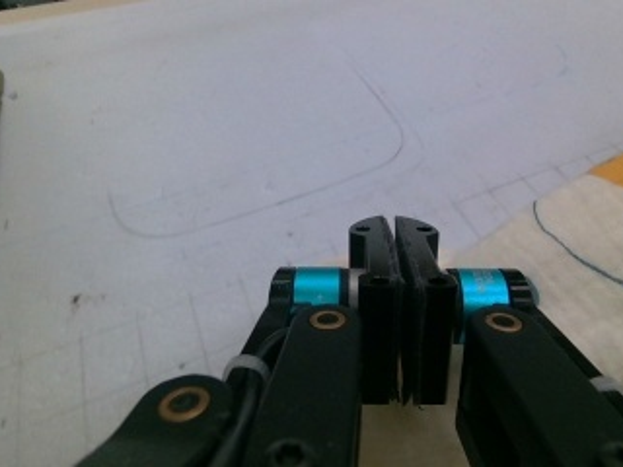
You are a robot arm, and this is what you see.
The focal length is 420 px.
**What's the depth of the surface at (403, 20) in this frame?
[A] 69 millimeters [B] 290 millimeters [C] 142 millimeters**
B

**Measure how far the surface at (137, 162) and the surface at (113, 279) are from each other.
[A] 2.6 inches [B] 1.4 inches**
A

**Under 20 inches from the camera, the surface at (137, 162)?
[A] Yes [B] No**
A

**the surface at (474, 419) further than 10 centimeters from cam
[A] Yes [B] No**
B

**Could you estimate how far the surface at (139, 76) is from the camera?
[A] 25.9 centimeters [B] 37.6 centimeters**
A

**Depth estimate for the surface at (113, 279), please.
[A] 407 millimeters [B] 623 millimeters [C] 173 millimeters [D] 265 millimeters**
C

